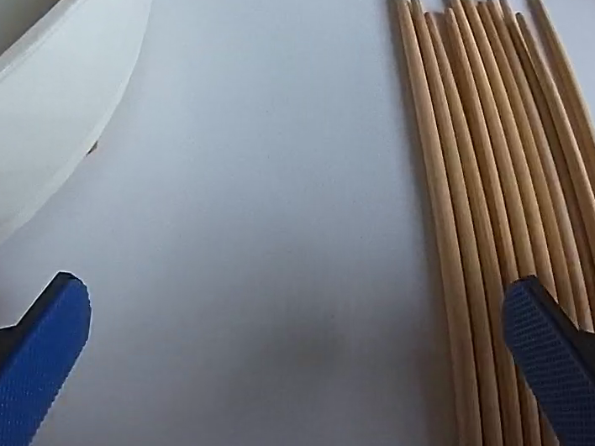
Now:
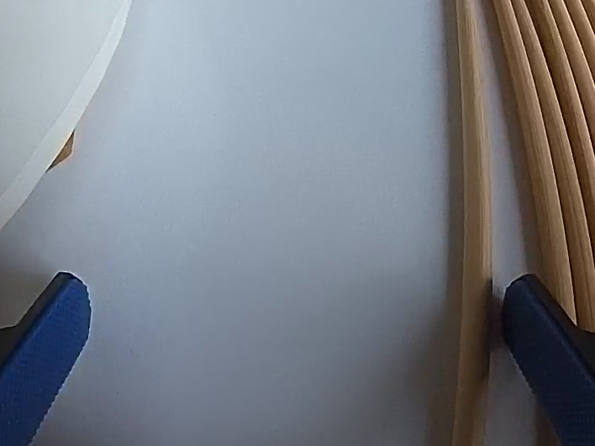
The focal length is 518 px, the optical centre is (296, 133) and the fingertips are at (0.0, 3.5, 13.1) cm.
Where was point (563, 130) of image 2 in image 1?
[474, 161]
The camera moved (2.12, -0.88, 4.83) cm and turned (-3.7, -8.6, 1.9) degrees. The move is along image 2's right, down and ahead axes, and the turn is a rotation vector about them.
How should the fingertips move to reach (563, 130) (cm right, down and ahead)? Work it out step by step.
In image 1: (474, 161)
Lens distortion: too large to triangulate
Depth by eye ≈ 13.6 cm
Right of the camera ≈ 7.7 cm
Down from the camera ≈ -0.1 cm
From the fingertips = (right, down, depth) - fingertips = (7.7, -0.1, 13.6) - (0.0, 3.5, 13.1) = (7.7, -3.6, 0.5) cm
Would closing now pinch that exact spot? no
